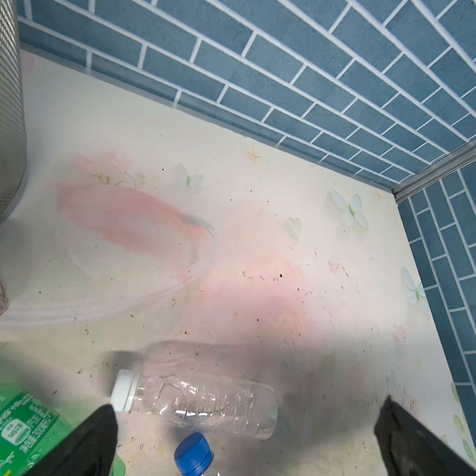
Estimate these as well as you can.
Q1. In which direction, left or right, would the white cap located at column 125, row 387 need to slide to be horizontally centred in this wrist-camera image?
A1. Right

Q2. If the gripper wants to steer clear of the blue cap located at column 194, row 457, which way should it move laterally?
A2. Right

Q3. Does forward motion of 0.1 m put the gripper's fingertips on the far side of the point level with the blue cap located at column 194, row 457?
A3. Yes

